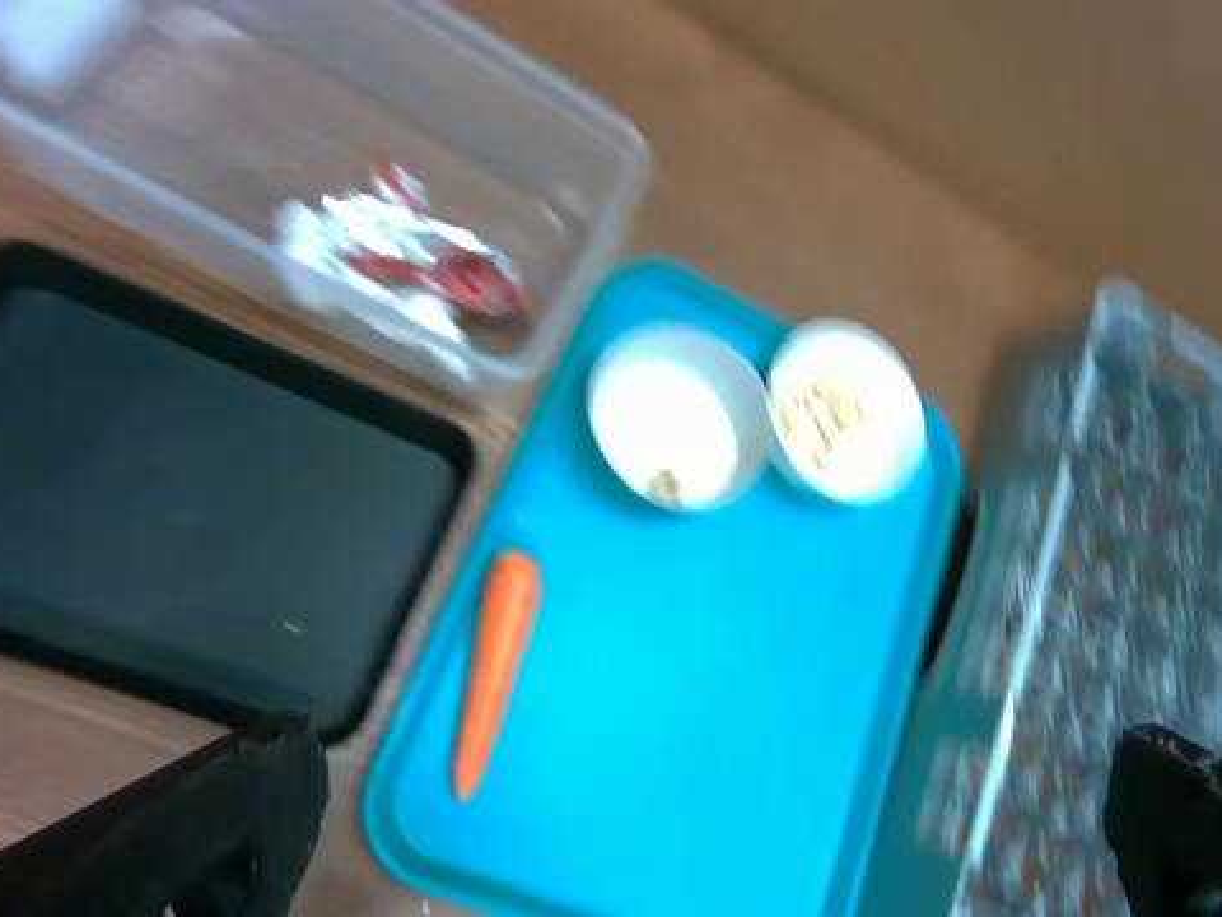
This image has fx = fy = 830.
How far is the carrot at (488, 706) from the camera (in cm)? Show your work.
Actual size ≈ 13.7 cm
Edges: (471, 795), (520, 550)
Size in pixels = sqrt((520 - 471)^2 + (795 - 550)^2) = 250 px
Depth = focal length * actual size / size in pixels = 830 * 13.7 / 250 = 45.5 cm
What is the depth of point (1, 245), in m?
0.44
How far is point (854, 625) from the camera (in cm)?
57.7
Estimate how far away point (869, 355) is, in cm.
59.4
